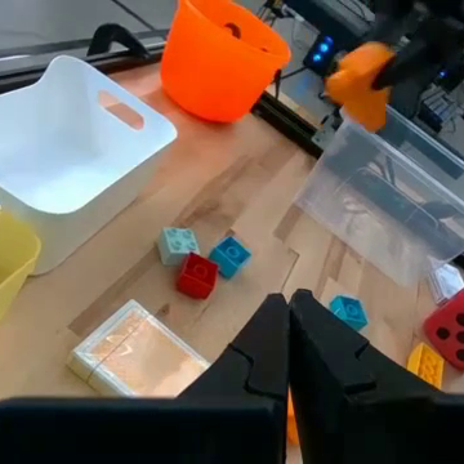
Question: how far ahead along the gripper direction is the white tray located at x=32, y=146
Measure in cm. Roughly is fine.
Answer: To be level with the white tray located at x=32, y=146, the gripper must still advance 32 centimeters.

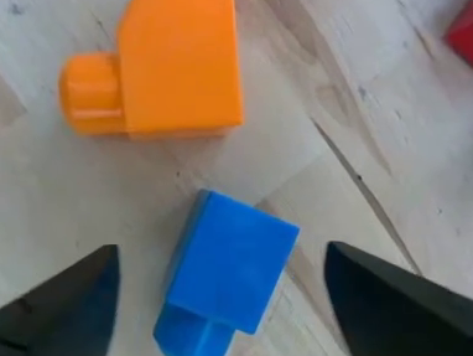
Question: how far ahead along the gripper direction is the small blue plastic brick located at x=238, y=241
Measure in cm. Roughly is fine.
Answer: To be level with the small blue plastic brick located at x=238, y=241, the gripper must still advance 2 centimeters.

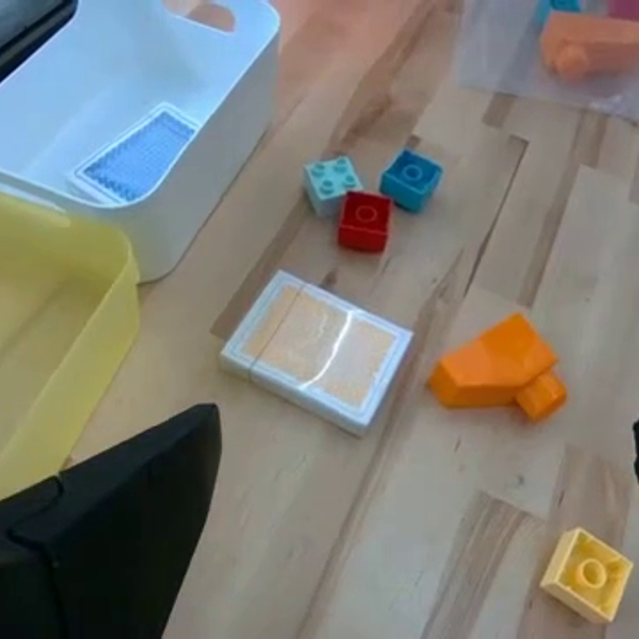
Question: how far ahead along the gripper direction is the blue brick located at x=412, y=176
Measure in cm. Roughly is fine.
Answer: To be level with the blue brick located at x=412, y=176, the gripper must still advance 32 centimeters.

